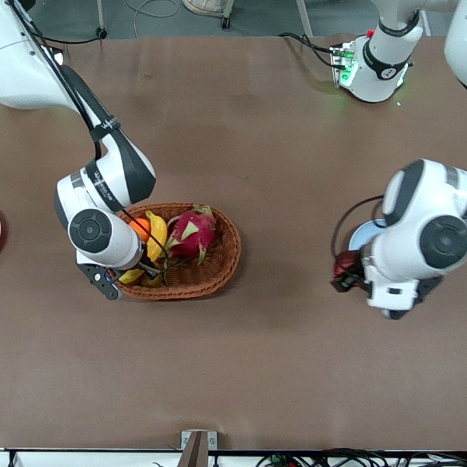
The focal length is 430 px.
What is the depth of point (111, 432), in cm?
97.5
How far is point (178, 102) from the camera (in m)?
1.282
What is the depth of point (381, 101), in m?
1.276
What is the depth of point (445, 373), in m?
1.007
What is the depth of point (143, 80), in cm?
131.4
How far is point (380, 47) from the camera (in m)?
1.123
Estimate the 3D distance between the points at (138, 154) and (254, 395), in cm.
62.3
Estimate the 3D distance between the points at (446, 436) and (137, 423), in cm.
69.4
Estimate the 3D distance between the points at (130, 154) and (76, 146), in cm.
58.3
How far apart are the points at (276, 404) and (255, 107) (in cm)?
82.5
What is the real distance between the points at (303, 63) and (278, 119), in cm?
22.5
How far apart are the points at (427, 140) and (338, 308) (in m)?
0.575
